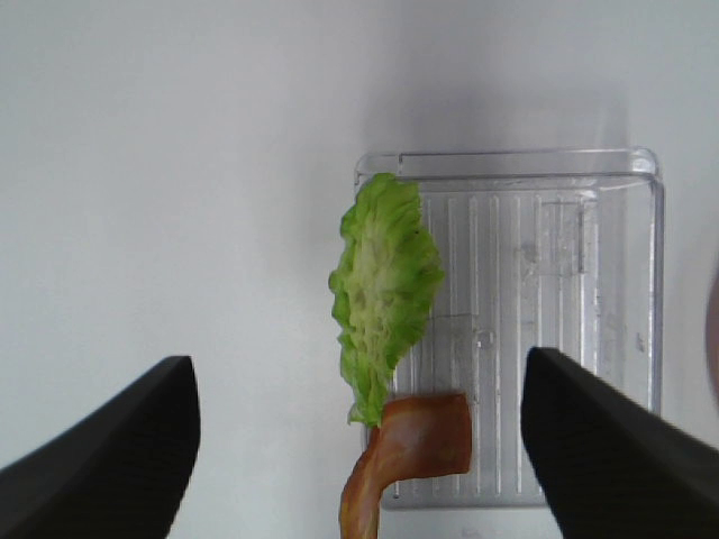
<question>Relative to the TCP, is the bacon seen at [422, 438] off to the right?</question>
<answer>Yes</answer>
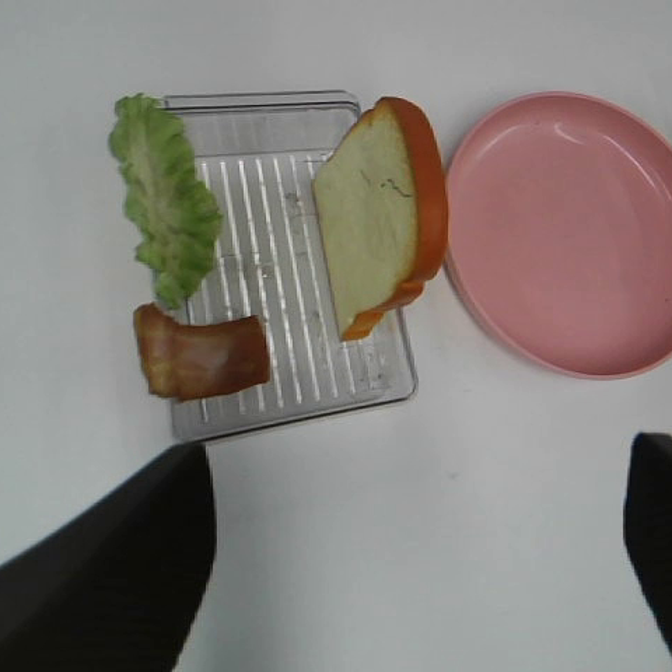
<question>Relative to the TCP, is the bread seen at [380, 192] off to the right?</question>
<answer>No</answer>
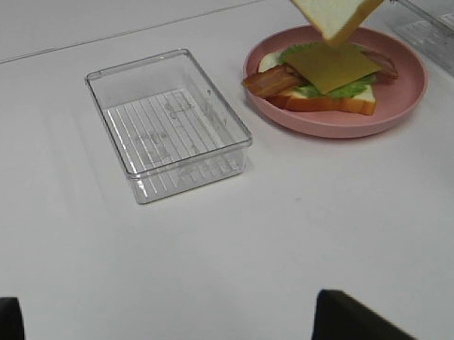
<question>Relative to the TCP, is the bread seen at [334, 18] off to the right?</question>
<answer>Yes</answer>
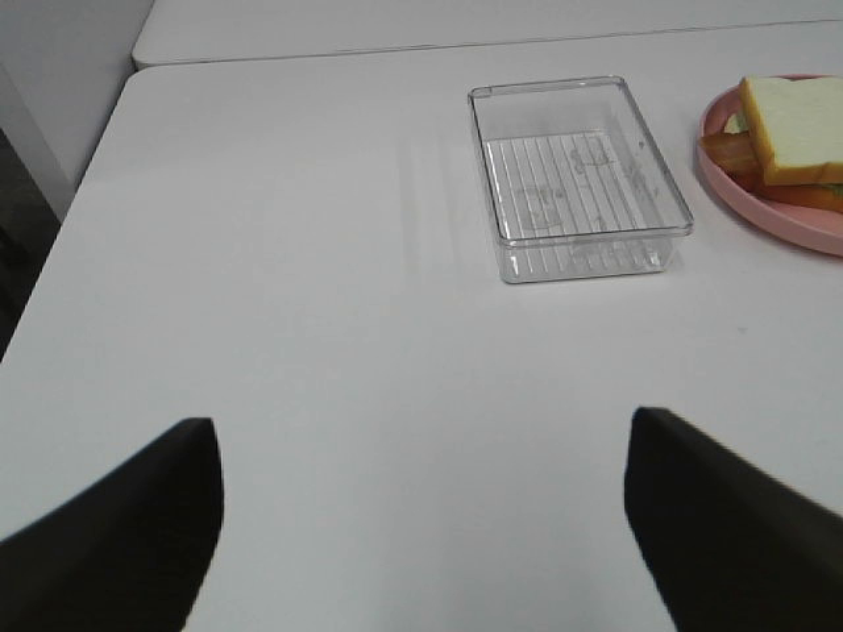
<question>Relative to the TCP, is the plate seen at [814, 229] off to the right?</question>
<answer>Yes</answer>
